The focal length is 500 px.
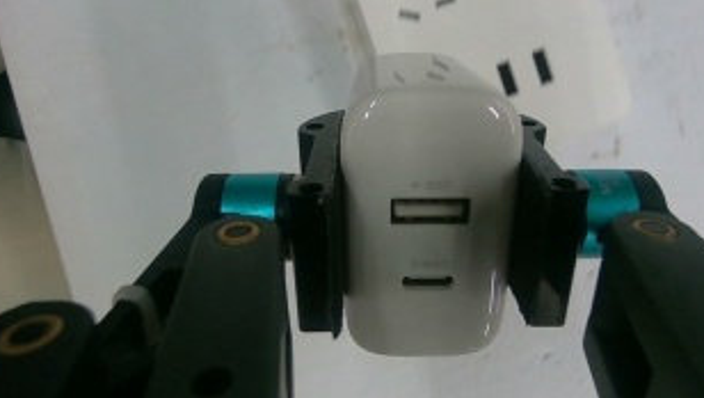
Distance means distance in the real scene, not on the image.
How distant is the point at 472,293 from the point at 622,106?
125 millimetres

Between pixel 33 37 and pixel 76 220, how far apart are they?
7.8cm

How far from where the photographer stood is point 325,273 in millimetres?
84

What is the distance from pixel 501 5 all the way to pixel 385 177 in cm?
11.8

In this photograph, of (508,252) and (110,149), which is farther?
(110,149)

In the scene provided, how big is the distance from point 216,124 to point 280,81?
33 millimetres

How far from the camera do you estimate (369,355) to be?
223 mm

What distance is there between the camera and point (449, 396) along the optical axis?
22.5 cm

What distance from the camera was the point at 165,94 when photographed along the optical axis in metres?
0.210

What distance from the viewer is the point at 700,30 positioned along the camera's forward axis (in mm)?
207

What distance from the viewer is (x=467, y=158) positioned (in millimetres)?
89

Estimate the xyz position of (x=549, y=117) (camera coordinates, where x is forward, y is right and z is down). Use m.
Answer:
(0.181, 0.074, -0.030)

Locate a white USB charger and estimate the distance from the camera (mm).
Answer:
[433,216], 93 mm

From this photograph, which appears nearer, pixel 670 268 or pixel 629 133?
pixel 670 268

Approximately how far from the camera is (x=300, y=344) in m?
0.222

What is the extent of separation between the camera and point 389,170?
0.301 ft

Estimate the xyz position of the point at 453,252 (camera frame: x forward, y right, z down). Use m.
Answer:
(0.096, 0.020, 0.010)

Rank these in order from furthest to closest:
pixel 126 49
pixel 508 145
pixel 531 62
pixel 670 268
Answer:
1. pixel 126 49
2. pixel 531 62
3. pixel 508 145
4. pixel 670 268
